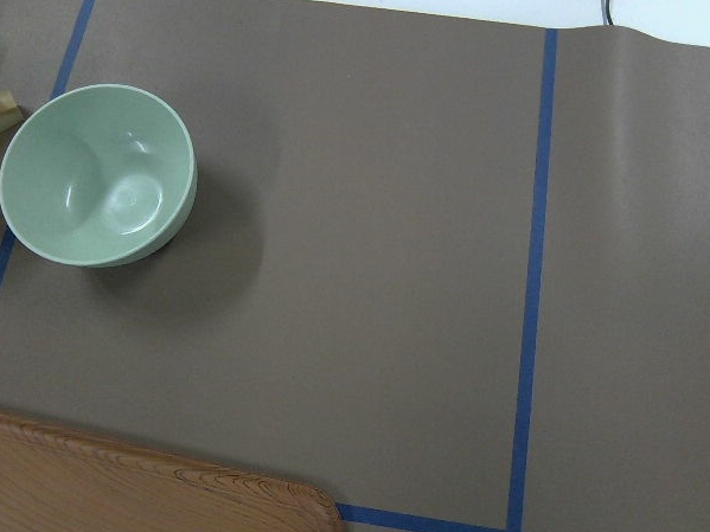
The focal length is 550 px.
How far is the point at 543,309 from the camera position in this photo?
0.40m

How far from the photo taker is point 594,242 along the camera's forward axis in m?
0.41

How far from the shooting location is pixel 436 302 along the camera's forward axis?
1.326 feet

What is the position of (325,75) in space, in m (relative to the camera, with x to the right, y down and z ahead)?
(-0.024, -0.158, 0.460)

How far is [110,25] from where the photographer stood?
0.48m

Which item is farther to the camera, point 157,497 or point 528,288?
point 528,288

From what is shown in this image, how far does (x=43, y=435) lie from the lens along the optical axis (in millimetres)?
379

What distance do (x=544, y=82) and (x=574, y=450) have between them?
0.29 metres

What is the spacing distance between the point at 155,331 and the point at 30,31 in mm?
296

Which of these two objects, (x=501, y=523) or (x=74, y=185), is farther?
(x=74, y=185)

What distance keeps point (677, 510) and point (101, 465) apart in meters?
0.39

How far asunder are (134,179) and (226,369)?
0.17 meters

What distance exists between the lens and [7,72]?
1.548 feet

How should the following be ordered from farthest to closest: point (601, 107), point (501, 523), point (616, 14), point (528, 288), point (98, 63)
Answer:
point (616, 14)
point (98, 63)
point (601, 107)
point (528, 288)
point (501, 523)

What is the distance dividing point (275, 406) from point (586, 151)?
1.008 ft

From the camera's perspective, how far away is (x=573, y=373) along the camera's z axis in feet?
1.27

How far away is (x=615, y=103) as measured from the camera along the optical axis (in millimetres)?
440

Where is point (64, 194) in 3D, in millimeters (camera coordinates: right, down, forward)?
(-218, -54, 419)

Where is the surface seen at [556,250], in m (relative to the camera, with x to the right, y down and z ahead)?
(0.151, -0.012, 0.411)

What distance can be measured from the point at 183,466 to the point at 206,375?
63 mm

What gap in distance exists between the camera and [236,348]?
0.40 m

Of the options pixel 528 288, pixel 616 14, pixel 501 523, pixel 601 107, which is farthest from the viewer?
pixel 616 14

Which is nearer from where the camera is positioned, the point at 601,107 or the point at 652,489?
the point at 652,489
